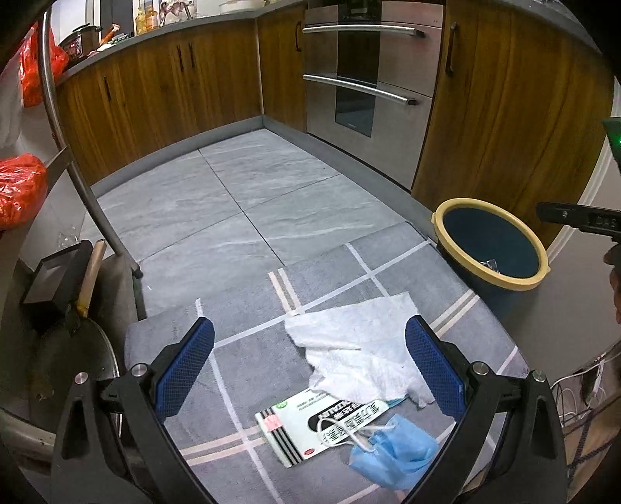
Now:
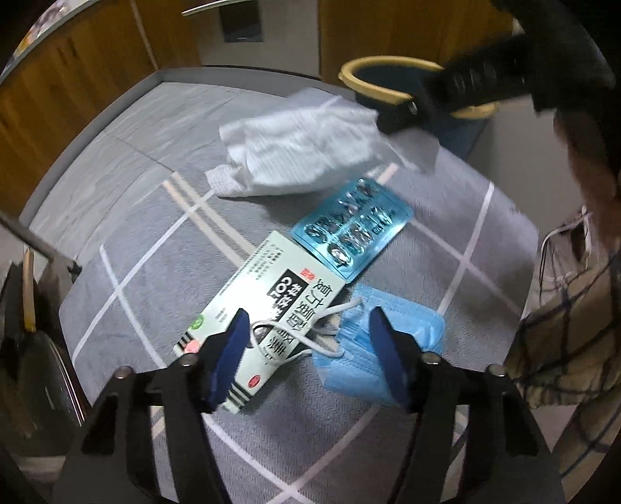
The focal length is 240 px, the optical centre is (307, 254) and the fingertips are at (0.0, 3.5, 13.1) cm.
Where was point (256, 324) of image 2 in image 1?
[324, 418]
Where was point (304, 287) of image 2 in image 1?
[362, 405]
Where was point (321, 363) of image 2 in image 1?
[356, 452]
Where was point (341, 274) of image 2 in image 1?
[387, 402]
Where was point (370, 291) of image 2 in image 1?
[401, 419]
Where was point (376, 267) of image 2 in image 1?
[410, 401]
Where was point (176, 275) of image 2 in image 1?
[267, 361]
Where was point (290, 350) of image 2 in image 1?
[340, 439]
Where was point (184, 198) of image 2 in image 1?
[287, 299]
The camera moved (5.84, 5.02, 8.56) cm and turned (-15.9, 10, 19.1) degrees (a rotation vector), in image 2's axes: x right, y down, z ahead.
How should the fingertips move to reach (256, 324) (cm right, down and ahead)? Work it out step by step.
Same point in image 1: (324, 418)
Lens distortion: too large to triangulate
Depth by eye ~ 16.0 cm
Right of the camera ~ -3.5 cm
Down from the camera ~ 4.9 cm
Offset = (right, down, depth) - fingertips = (-3.5, 4.9, 16.0) - (0.0, 3.5, 13.1) = (-3.5, 1.4, 2.9) cm
Between the fingers? no
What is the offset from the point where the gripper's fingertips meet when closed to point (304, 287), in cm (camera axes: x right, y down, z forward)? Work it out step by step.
Same point in image 1: (362, 405)
Lens distortion: too large to triangulate
Depth by eye ~ 17.1 cm
Right of the camera = (x - centre x) * depth / focal length = (304 - 307) * 17.1 / 240 = -0.2 cm
Down from the camera = (y - centre y) * depth / focal length = (287 - 254) * 17.1 / 240 = 2.4 cm
Offset = (right, down, depth) - fingertips = (-0.2, 2.4, 17.1) - (0.0, 3.5, 13.1) = (-0.2, -1.1, 4.0) cm
Between the fingers? no
